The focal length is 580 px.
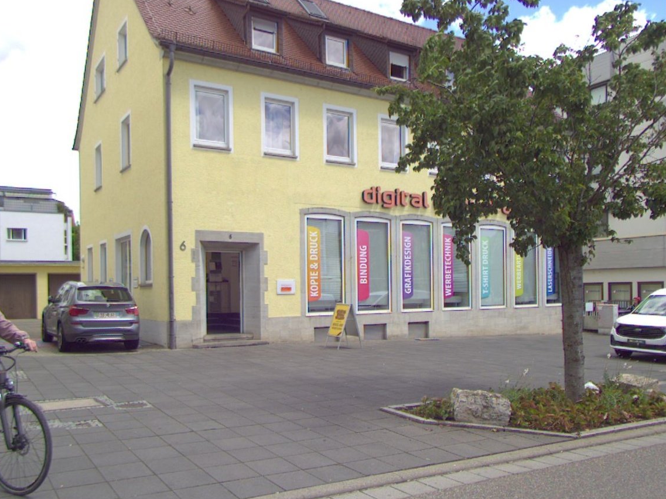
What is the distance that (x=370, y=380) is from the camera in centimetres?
944

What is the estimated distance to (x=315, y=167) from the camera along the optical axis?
55.4 feet

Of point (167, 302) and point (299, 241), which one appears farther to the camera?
point (299, 241)

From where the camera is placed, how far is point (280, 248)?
1612 centimetres

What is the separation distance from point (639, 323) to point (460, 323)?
20.9ft

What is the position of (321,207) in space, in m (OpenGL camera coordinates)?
(-0.36, 1.16, -16.98)

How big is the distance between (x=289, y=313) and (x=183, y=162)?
490 centimetres

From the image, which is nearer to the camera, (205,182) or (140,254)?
(205,182)

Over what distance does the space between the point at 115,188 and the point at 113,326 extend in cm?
635

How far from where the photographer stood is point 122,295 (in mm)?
13481

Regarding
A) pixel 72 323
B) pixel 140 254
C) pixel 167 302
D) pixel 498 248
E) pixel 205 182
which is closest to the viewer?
pixel 72 323

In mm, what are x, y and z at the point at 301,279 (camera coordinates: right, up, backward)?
(-931, -816, -16418)

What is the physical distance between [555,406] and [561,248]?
2.03m

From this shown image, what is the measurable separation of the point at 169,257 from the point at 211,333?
2288 mm

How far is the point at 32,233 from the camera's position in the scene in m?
46.2

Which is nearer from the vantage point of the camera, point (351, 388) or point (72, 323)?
point (351, 388)

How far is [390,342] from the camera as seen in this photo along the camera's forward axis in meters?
16.0

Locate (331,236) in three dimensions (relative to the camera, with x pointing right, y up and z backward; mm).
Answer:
(-67, 375, -17249)

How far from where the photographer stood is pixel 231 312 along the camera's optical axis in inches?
706

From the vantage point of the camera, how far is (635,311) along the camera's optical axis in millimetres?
15191

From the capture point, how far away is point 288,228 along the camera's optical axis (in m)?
16.3

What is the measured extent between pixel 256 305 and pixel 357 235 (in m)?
3.99

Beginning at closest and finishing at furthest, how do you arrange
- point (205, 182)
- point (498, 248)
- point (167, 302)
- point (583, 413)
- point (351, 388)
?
point (583, 413) → point (351, 388) → point (167, 302) → point (205, 182) → point (498, 248)
